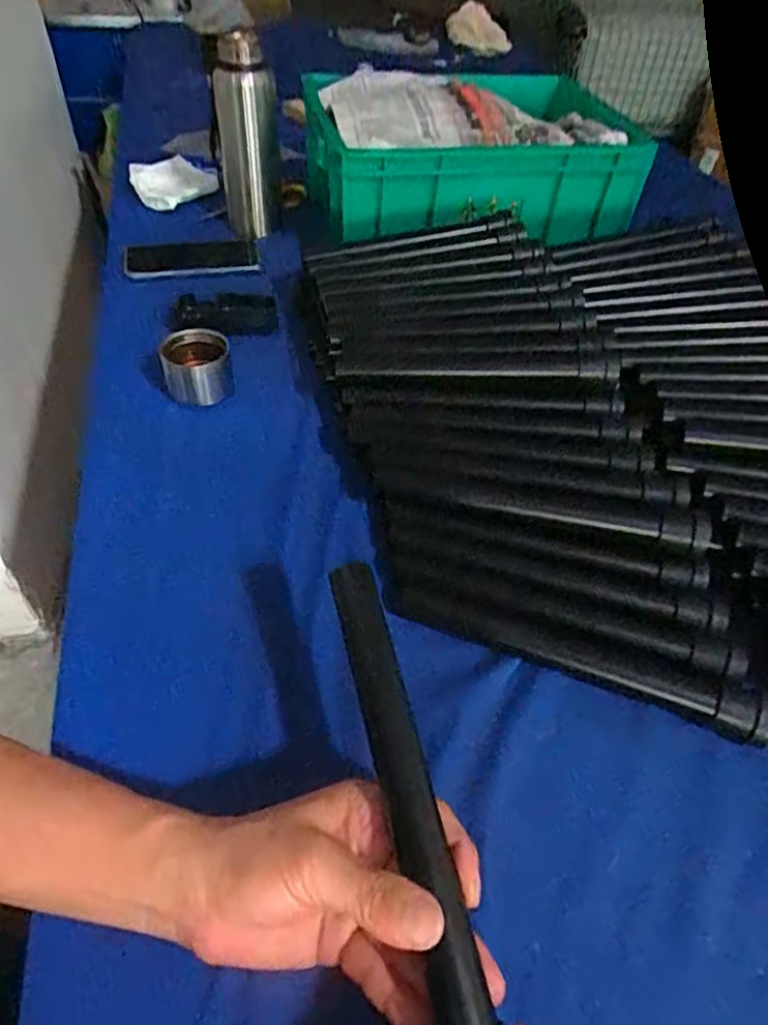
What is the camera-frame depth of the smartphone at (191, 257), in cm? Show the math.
Edges: (123, 263), (259, 255)
Actual span across the line of sight ≈ 16.8 cm
Span in pixels = √((259 - 123)² + (263 - 255)²) = 136 px
Focal length ≈ 630 px
Depth = focal length × actual span / span in pixels = 630 × 16.8 / 136 = 77.8 cm
